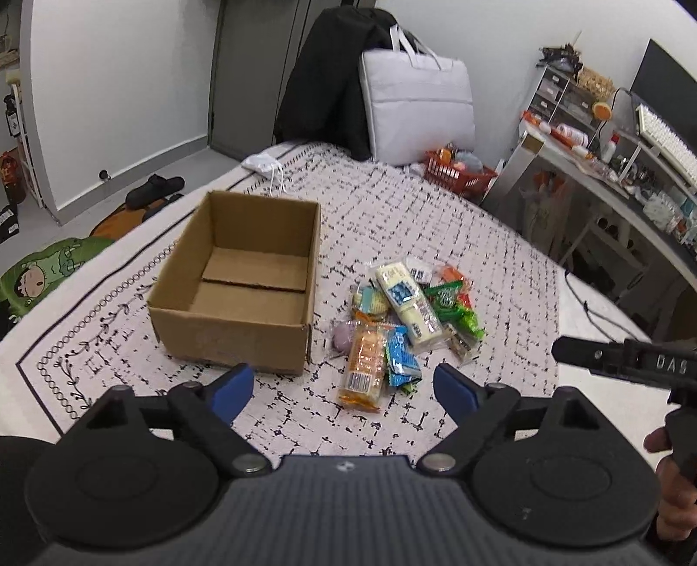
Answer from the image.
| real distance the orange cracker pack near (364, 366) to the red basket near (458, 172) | 0.519 m |
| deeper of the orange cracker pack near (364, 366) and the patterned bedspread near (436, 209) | the patterned bedspread |
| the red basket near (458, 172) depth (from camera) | 0.645 m |
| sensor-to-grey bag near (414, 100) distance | 0.654 m |
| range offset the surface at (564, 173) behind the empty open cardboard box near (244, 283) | 0.360 m |
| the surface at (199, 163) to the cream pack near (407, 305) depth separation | 1.018 m |
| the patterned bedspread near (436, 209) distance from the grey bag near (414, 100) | 0.282 m |
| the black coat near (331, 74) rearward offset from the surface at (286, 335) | 0.312 m |
